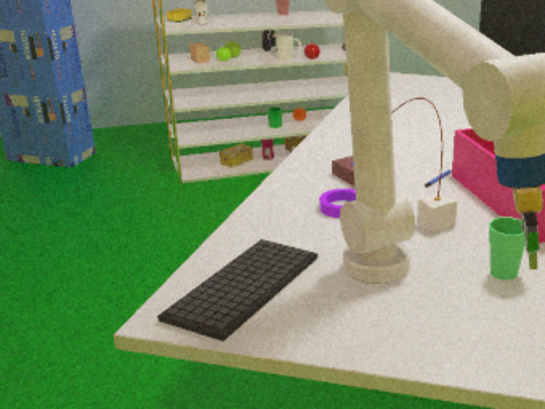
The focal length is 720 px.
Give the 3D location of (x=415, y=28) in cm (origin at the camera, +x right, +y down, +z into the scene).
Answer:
(20.0, -24.9, 100.0)

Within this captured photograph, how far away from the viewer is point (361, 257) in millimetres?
1327

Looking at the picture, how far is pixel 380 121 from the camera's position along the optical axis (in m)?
1.23

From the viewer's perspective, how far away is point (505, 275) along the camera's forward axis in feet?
4.21

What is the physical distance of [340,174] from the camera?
1.74 metres

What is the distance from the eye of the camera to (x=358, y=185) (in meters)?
1.28

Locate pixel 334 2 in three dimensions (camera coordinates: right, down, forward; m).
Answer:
(0.101, -0.331, 1.187)

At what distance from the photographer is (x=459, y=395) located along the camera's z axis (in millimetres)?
1035

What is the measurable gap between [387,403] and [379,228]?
80.9 cm

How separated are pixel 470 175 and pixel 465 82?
79.8 centimetres

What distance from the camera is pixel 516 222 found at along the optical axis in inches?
50.88

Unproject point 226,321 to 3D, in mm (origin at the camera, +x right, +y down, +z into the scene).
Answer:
(-71, 189, 1200)

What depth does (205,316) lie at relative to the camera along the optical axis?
4.000ft

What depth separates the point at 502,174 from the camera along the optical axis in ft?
2.89
